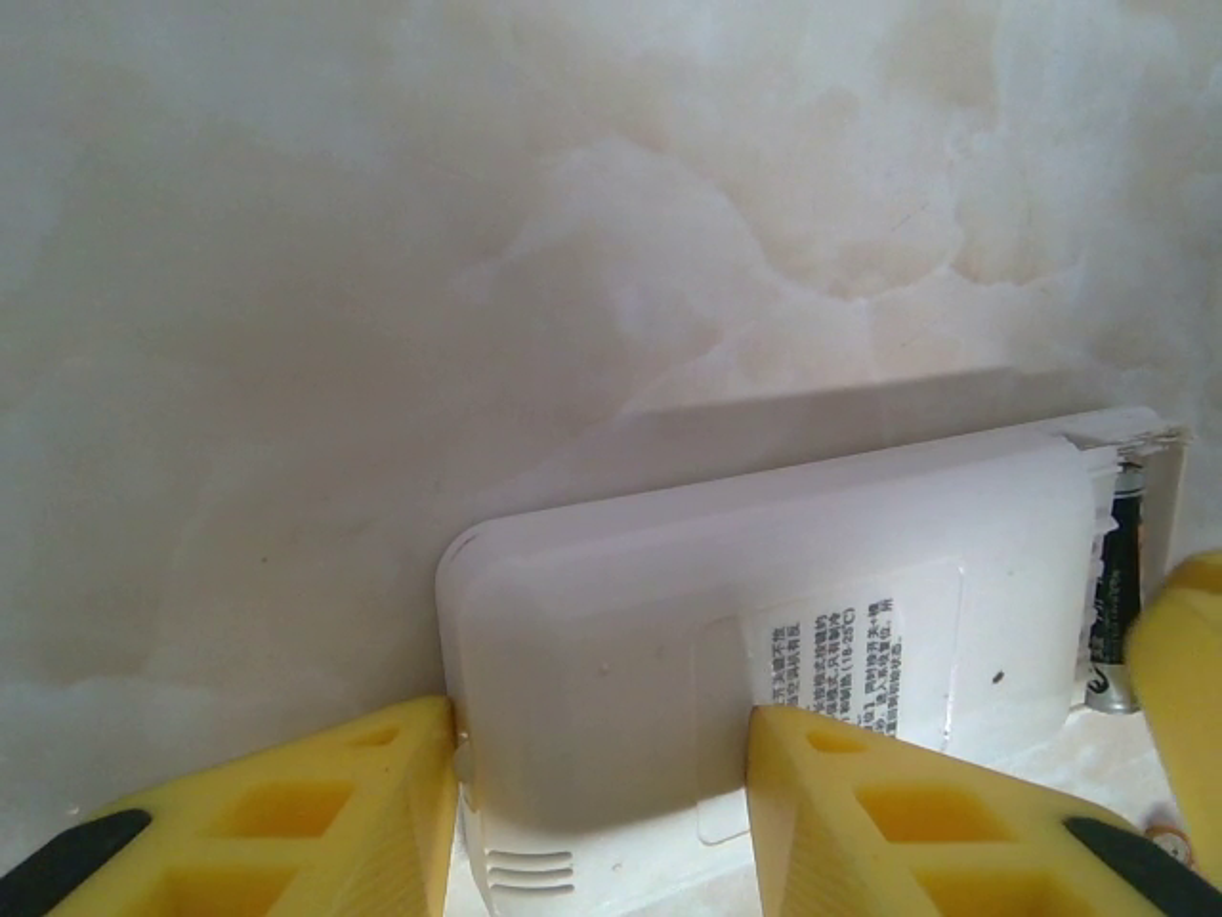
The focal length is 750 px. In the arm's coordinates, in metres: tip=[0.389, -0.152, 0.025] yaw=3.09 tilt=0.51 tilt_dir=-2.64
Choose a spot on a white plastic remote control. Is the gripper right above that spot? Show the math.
White plastic remote control: pixel (764, 574)
Where the gripper would land: (604, 739)
Gap right in the picture ≈ 0.016 m
Gap up in the picture ≈ 0.022 m
Picture right, in the arm's axes = (cos(yaw), sin(yaw)) = (cos(3.09), sin(3.09)) = (-0.999, 0.052)
Picture up, in the arm's axes = (-sin(yaw), cos(yaw)) = (-0.052, -0.999)
Move = gap right × picture right + gap up × picture up = 0.016 × (-0.999, 0.052) + 0.022 × (-0.052, -0.999) = (-0.017, -0.021) m
Target = tip + move = (0.389, -0.152) + (-0.017, -0.021) = (0.372, -0.173) m
Length of the move = √((-0.017)² + (-0.021)²) = 0.027 m
Lined up (within 0.02 m)? 0.027 ≥ 0.02, so no
